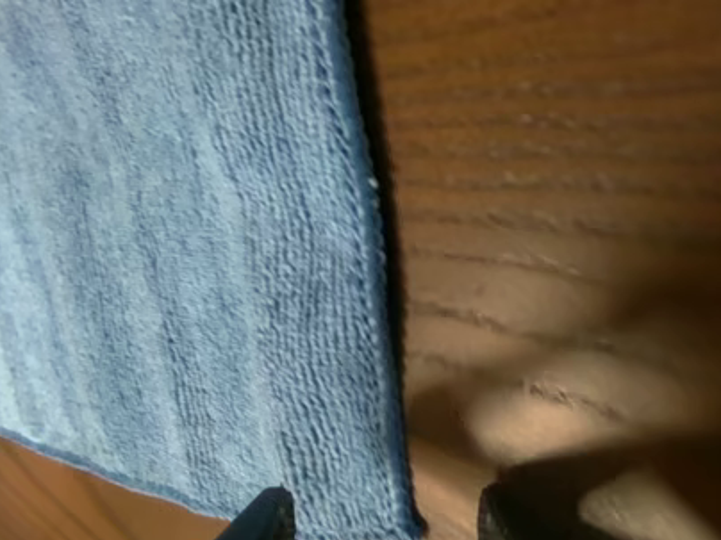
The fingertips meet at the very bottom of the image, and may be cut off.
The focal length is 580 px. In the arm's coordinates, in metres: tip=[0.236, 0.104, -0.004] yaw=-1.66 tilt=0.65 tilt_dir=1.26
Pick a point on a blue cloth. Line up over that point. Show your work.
Blue cloth: pixel (111, 145)
Spot straight below the gripper: (420, 497)
Error right in the picture ≈ -0.090 m
Error up in the picture ≈ 0.060 m
Picture right, in the arm's axes = (cos(yaw), sin(yaw)) = (cos(-1.66), sin(-1.66)) = (-0.089, -0.996)
Picture up, in the arm's axes = (-sin(yaw), cos(yaw)) = (0.996, -0.089)
Move = error right × picture right + error up × picture up = -0.090 × (-0.089, -0.996) + 0.060 × (0.996, -0.089) = (0.068, 0.084) m
Goal = tip + move = (0.236, 0.104) + (0.068, 0.084) = (0.304, 0.188) m
Distance to move = √(0.068² + 0.084²) = 0.108 m
Lined up already (within 0.02 m)? 0.108 ≥ 0.02, so no
